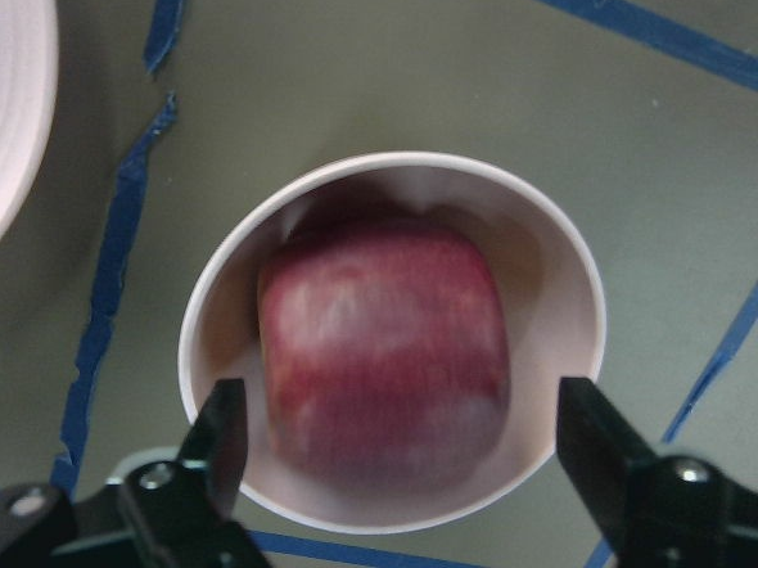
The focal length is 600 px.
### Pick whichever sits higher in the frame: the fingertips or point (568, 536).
The fingertips.

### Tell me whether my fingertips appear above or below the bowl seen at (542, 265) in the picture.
Below.

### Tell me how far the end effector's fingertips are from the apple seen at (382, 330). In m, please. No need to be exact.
0.02 m.

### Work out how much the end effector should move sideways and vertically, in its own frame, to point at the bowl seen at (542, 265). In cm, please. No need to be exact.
Right: 4 cm and up: 3 cm.

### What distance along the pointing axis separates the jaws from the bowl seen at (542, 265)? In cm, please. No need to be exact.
3 cm.

